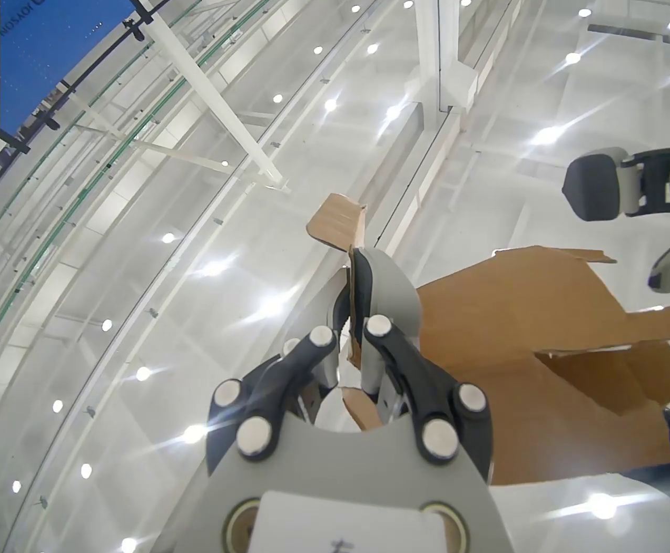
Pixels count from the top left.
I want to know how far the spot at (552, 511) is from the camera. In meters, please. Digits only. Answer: 2.79
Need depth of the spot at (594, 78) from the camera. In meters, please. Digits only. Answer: 3.48
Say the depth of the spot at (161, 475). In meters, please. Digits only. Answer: 3.88
